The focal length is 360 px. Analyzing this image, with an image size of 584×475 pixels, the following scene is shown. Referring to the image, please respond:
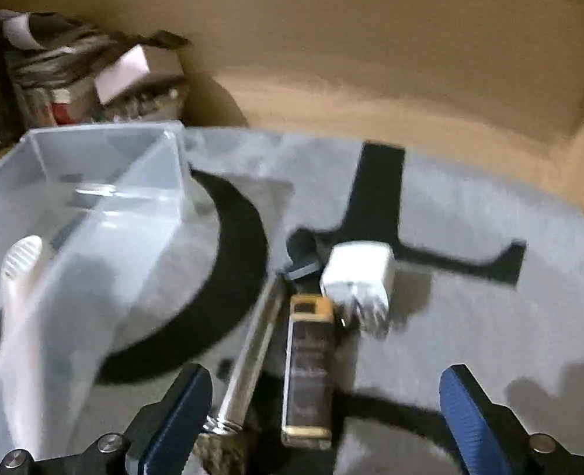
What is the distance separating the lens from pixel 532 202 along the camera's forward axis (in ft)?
0.878

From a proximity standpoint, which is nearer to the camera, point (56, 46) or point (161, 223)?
point (161, 223)

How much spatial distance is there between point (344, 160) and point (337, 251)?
14.3 centimetres

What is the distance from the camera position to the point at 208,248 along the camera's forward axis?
24.9cm

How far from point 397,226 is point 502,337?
0.372 ft

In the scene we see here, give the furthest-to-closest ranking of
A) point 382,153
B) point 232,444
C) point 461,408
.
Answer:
point 382,153 → point 232,444 → point 461,408

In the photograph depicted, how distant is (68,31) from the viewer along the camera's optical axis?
33.4 cm

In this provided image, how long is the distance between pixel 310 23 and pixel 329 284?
27.3 centimetres

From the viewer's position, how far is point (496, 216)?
0.267m

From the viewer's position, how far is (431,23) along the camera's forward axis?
28.2 cm

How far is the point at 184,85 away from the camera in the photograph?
373 mm

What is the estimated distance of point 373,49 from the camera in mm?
319

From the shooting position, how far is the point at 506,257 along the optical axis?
23.9 centimetres

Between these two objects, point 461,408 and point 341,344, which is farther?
point 341,344

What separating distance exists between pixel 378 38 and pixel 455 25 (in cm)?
7.8

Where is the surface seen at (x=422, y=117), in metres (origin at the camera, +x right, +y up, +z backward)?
(0.133, 0.129, -0.348)

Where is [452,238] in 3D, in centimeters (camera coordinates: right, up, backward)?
(12.0, 0.1, -25.4)

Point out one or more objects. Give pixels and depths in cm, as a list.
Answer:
- lighter [309, 359]: 17.1 cm
